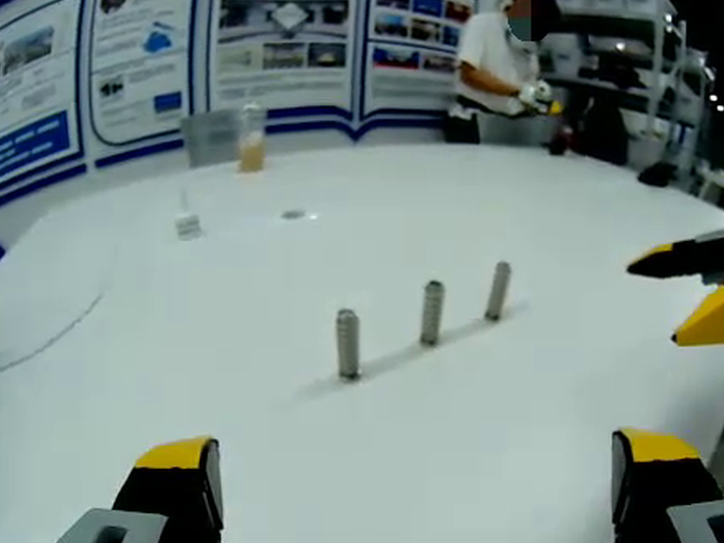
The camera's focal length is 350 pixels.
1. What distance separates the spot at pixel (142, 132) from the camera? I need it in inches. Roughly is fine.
Estimated at 67 in.
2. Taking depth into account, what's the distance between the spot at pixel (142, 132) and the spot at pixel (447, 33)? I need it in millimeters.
2246 mm or so.
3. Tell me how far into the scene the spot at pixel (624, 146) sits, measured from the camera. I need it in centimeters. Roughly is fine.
It's about 175 cm away.
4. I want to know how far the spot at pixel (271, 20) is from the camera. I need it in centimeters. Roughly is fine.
About 169 cm from the camera.
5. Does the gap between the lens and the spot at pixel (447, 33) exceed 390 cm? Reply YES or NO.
NO
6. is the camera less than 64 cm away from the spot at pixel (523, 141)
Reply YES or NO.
NO
